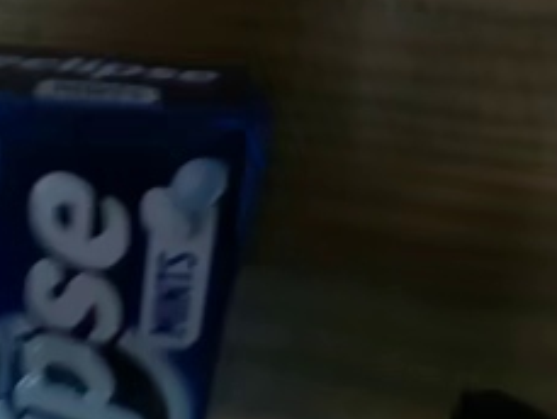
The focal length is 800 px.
**So is point 400,203 further from the camera than 5 centimeters, would you say?
[A] No
[B] Yes**
[B] Yes

**Please report the distance between the lens and point 290,405.
[A] 12.7 centimeters
[B] 7.2 centimeters**
[A] 12.7 centimeters

**How far from the camera would you say point 159,232 is?
[A] 2.6 centimeters
[B] 1.4 centimeters
[C] 4.8 centimeters
[D] 8.9 centimeters**
[D] 8.9 centimeters

**Estimate how far from the lens point 322,232 is.
[A] 11.7 centimeters
[B] 51.2 centimeters
[C] 24.4 centimeters
[D] 107.1 centimeters**
[A] 11.7 centimeters

**dist point 514,127 to point 368,339?
[A] 1.8 centimeters
[B] 2.5 centimeters
[C] 3.6 centimeters**
[C] 3.6 centimeters

**Calculate the distance from point 400,203 to point 322,232. (in cm)**
1.1 centimeters

**What depth does the camera see point 514,127 at?
[A] 25.3 centimeters
[B] 5.3 centimeters
[C] 11.6 centimeters**
[C] 11.6 centimeters

**Taking depth into account, what's the distance between point 526,393 and point 290,405?
[A] 6.6 centimeters
[B] 3.5 centimeters**
[B] 3.5 centimeters

